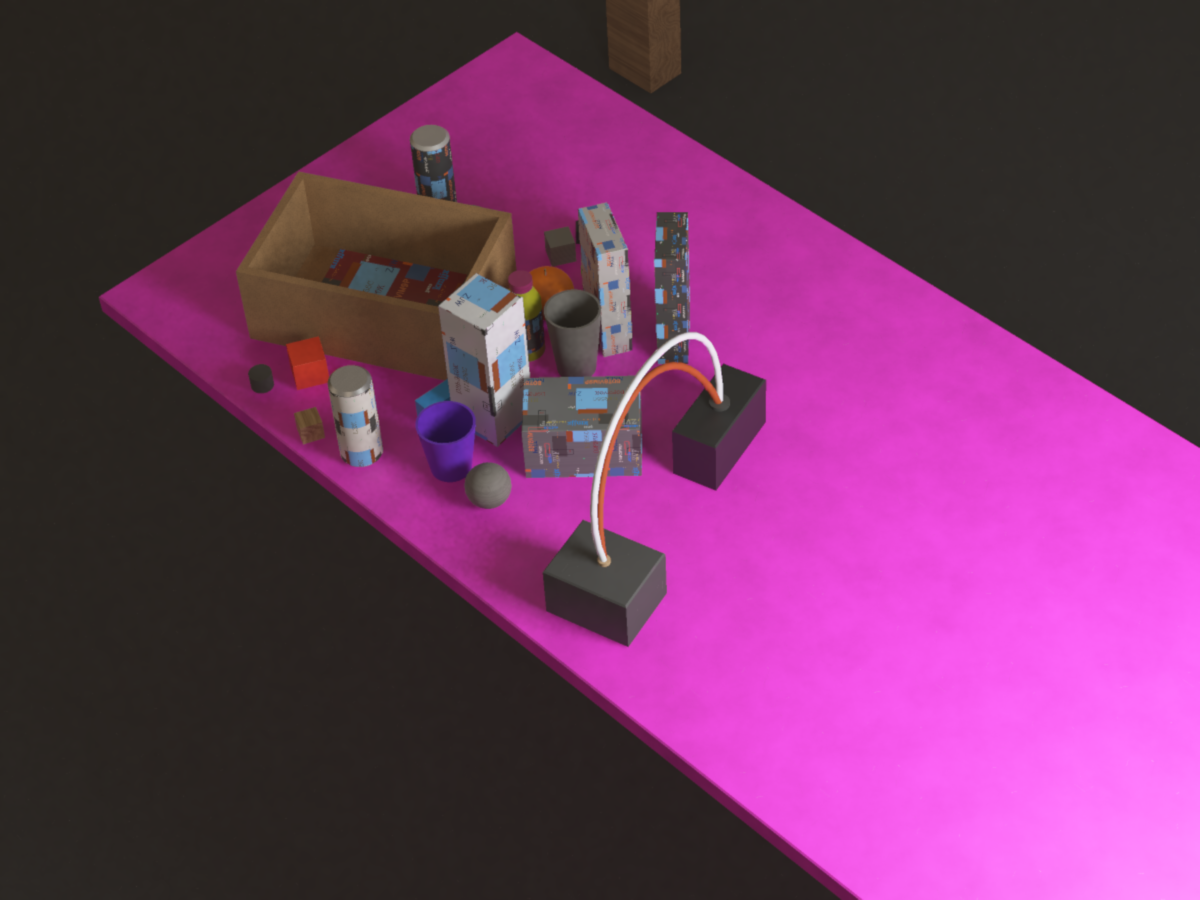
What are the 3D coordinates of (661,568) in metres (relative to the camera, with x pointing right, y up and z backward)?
(0.071, -0.137, -2.755)

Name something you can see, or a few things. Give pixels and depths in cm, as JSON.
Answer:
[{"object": "ball", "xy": [487, 485], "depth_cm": 286.5}, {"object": "can", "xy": [433, 163], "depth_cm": 317.8}]

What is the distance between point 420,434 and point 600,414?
0.22 m

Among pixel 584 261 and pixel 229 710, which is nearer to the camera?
pixel 584 261

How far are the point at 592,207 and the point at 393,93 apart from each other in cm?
183.1

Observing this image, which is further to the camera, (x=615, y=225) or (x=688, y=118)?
(x=688, y=118)

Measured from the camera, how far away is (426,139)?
10.405ft

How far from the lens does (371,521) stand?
2.93 meters

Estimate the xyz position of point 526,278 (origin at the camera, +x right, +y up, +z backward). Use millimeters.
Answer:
(-92, 215, -2996)

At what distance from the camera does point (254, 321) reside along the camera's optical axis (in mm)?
3095

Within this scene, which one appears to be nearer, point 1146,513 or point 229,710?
point 1146,513

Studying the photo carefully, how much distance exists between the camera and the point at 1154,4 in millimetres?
4827

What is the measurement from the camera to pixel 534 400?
9.541 feet

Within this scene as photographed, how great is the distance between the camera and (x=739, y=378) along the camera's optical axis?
9.593ft

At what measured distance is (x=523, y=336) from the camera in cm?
290.2

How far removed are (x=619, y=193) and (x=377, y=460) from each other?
0.57 metres

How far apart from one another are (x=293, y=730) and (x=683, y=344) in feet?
3.46

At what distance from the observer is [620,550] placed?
2.75 metres
